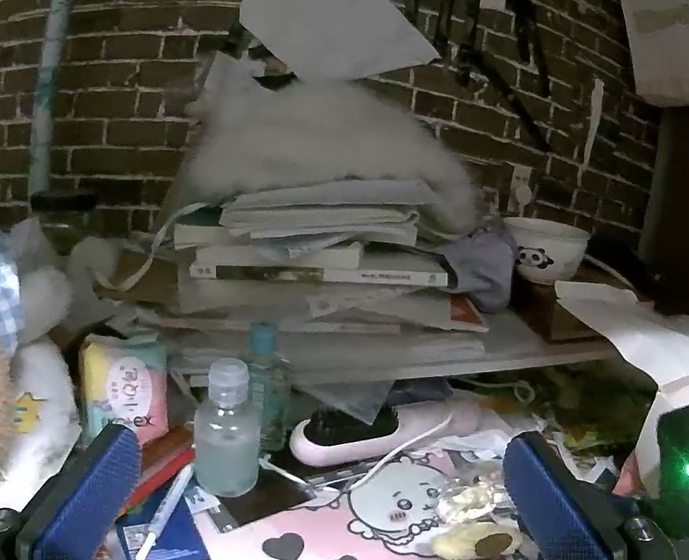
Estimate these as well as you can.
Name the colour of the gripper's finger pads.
Dark blue
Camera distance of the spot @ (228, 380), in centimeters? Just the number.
27.0
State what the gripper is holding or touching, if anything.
The gripper is open and does not appear to be holding anything.
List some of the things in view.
Books, papers, plastic bottles, a hairbrush, a panda bowl, a tissue pack, a pen
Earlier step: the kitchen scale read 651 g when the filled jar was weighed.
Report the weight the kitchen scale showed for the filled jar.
651 g
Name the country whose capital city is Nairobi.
Kenya
